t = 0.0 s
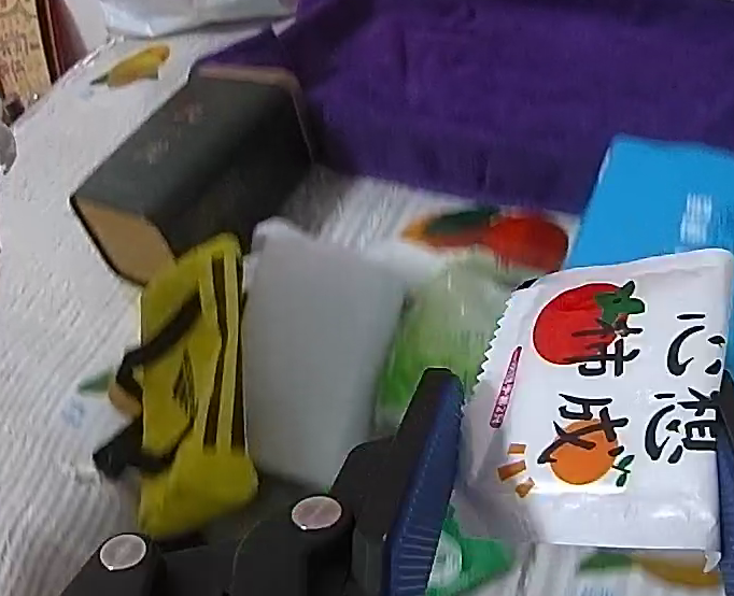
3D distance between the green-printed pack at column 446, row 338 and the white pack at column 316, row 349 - 0.048 m
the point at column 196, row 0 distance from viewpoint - 0.522 m
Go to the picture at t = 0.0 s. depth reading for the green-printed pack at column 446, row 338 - 0.242 m
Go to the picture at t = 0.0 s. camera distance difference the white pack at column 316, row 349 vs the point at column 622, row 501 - 0.132 m
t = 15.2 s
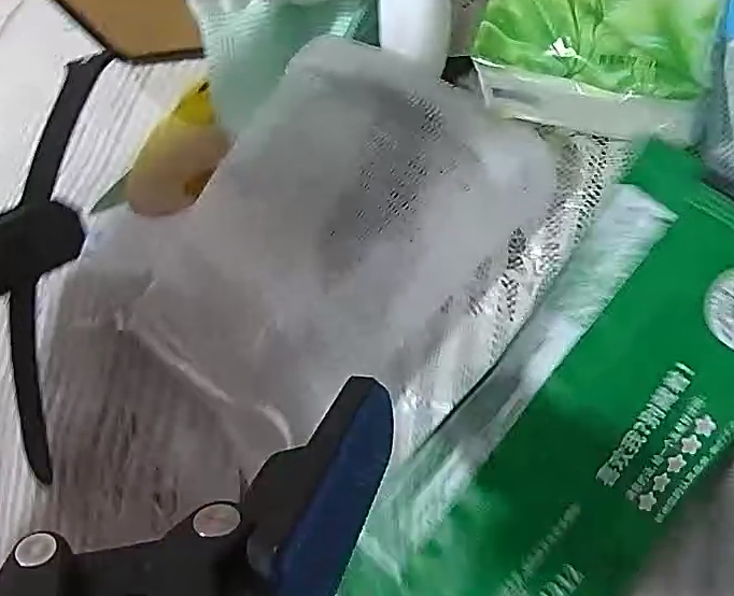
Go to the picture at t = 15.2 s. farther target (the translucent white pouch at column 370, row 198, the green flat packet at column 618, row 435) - the translucent white pouch
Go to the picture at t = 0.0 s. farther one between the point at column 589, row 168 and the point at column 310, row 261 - the point at column 589, row 168
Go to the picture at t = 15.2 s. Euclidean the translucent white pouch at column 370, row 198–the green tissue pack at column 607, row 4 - 0.078 m
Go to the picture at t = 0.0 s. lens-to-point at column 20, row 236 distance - 0.424 m
